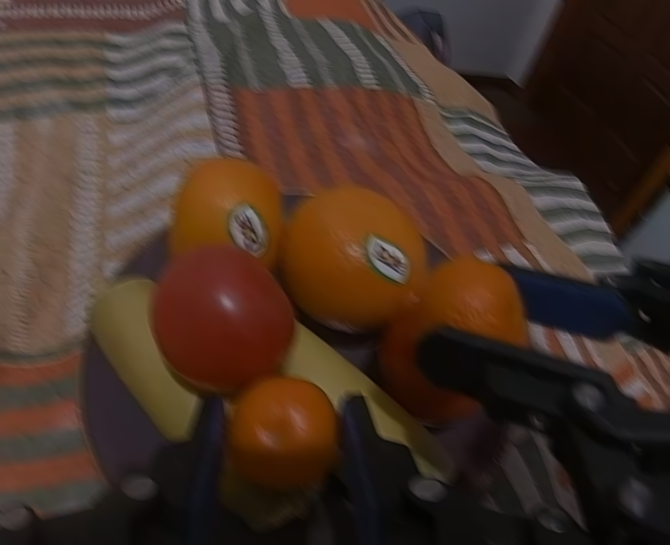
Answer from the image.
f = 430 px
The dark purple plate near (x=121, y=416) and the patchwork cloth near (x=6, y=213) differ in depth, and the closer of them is the dark purple plate.
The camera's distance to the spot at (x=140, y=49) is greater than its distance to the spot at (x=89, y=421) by 16 cm.
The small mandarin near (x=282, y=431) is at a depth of 11 cm.
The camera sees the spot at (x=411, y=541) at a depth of 7 cm.
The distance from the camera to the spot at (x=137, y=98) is 28 cm.
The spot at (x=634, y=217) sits 103 cm from the camera.
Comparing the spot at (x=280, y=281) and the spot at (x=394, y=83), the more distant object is the spot at (x=394, y=83).
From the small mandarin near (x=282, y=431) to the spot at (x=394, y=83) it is 34 cm.
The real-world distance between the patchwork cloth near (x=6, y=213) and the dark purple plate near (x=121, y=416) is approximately 15 cm.
